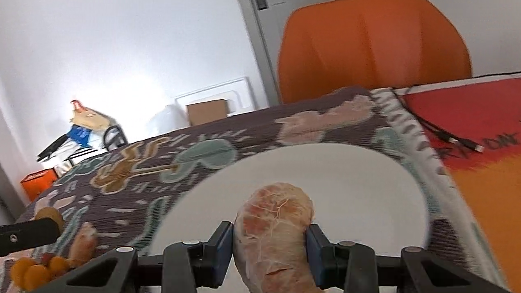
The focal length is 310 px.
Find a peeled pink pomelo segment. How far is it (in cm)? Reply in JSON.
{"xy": [278, 246], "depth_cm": 11.2}
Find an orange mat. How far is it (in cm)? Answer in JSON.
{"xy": [517, 172], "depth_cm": 22.8}
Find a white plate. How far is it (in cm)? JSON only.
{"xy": [366, 189], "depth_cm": 23.8}
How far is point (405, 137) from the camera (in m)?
0.311
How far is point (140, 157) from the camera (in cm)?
49.3
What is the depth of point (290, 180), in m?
0.282
